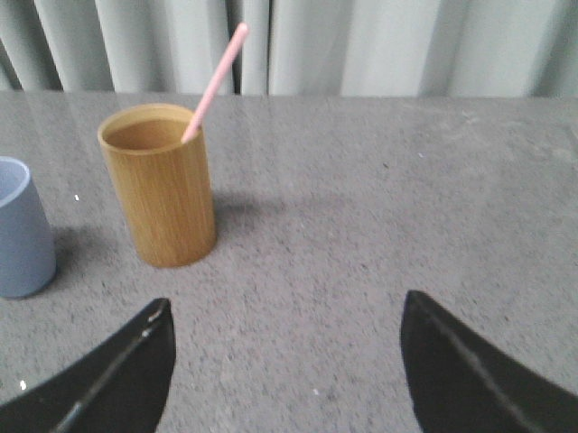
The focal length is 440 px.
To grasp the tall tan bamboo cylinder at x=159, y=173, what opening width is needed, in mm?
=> I'd put it at 77 millimetres.
